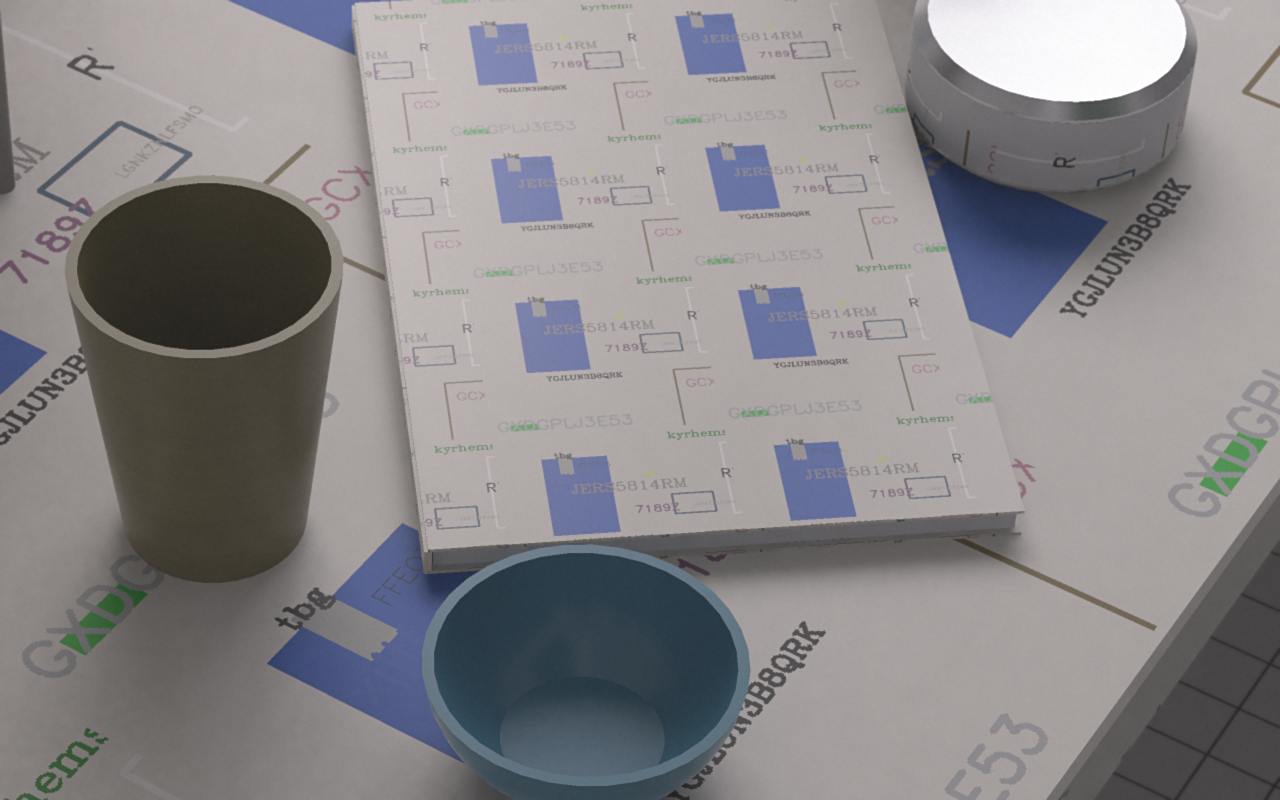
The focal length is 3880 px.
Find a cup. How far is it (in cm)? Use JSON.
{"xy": [208, 413], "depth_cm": 96.5}
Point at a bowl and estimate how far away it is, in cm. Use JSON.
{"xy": [585, 674], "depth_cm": 99.4}
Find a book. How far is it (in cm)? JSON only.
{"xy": [668, 282], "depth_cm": 109.9}
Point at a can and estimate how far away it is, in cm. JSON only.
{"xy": [1051, 87], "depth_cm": 113.0}
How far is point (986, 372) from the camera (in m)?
1.091
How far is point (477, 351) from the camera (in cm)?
107.5
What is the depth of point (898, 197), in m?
1.131
